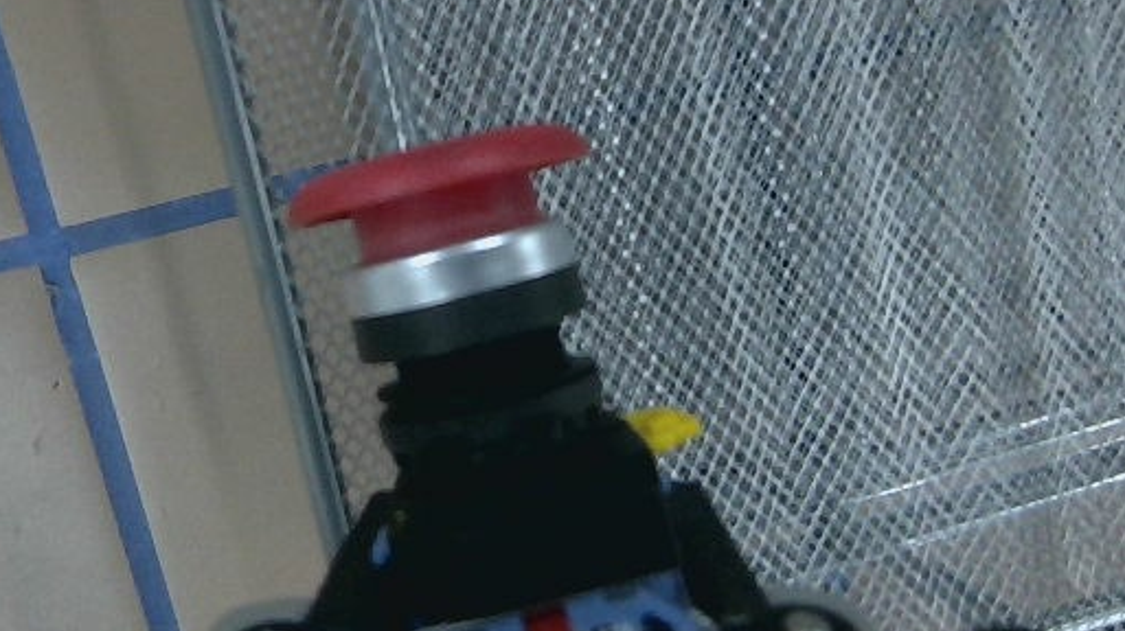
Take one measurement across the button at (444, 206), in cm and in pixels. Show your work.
Real span ≈ 1.4 cm
Edges: (429, 146), (453, 241)
Span in the image = √((453 − 429)² + (241 − 146)²) = 98 px
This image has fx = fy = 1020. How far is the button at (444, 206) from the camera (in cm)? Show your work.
Distance = focal length × real span / span in the image = 1020 × 1.4 / 98 = 14.6 cm
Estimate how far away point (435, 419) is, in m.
0.14
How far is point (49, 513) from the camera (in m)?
0.34
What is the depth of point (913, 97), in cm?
28.5
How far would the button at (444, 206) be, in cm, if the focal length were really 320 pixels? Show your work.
Distance = focal length × real span / span in the image = 320 × 1.4 / 98 = 4.6 cm
